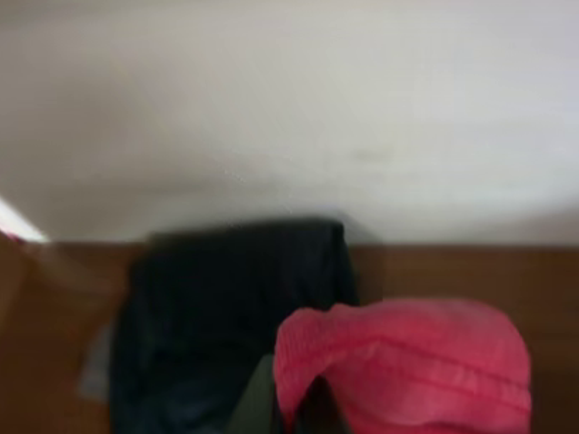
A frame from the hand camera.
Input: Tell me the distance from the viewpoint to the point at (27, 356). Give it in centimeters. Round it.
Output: 61 centimeters
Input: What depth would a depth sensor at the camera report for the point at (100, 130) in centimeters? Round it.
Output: 49 centimeters
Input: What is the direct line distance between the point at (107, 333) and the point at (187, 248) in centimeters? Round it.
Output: 14 centimeters
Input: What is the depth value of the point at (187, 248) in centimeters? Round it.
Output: 57 centimeters
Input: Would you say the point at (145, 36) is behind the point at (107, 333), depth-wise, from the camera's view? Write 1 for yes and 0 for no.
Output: 0
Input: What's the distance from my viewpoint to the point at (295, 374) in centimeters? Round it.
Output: 8 centimeters
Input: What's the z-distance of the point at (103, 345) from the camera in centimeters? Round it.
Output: 55 centimeters
